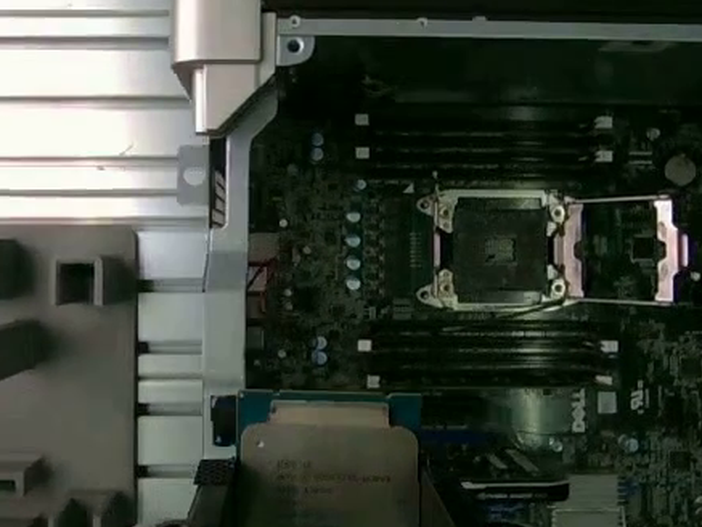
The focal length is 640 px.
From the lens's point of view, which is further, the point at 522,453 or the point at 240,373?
the point at 522,453

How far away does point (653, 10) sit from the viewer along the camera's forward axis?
25.8 centimetres

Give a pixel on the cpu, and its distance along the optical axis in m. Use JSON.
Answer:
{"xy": [326, 502], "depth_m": 0.153}

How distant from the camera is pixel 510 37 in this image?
253 millimetres

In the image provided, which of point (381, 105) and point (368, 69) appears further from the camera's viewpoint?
point (381, 105)

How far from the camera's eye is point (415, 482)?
154 millimetres

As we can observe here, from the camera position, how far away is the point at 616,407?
0.417 metres

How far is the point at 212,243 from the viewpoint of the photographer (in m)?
0.255

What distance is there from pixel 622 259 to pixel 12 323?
1.251 feet

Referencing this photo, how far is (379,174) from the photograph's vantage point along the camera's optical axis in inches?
15.56

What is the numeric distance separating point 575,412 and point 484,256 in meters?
0.113

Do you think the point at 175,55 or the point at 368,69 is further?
the point at 368,69

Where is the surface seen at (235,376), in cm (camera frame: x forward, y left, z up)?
(24.2, 4.4, -4.3)

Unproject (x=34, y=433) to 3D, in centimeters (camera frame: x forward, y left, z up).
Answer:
(39.0, 20.0, -10.8)

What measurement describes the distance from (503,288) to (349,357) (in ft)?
0.343

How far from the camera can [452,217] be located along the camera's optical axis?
40.1cm

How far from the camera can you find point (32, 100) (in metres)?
0.394

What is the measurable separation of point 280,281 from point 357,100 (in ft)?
0.392
